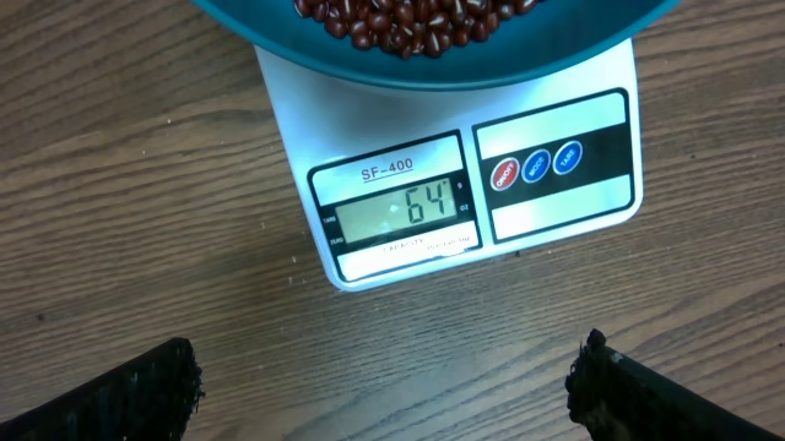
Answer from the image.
Give me the fingertip distance to the white scale near column 448, row 178. (in mm)
Answer:
99 mm
Estimate how much forward motion is left before the fingertips draw level with the blue bowl near column 568, row 22. (in mm)
Answer:
59 mm
to reach the blue bowl near column 568, row 22 do the jaws go right? (Y/N)
Answer:
Y
What up/down adjustment of the end effector, in its own frame, centers it on the blue bowl near column 568, row 22? (in mm)
Answer:
up 74 mm
